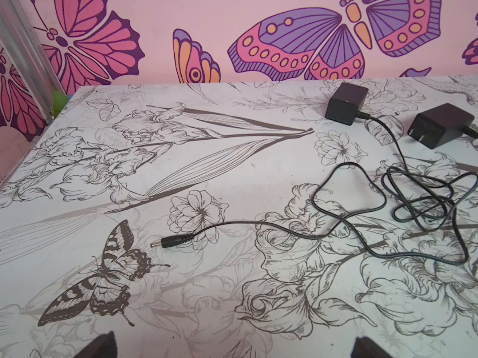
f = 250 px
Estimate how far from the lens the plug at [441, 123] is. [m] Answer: 0.26m
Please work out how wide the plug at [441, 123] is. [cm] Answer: 4cm
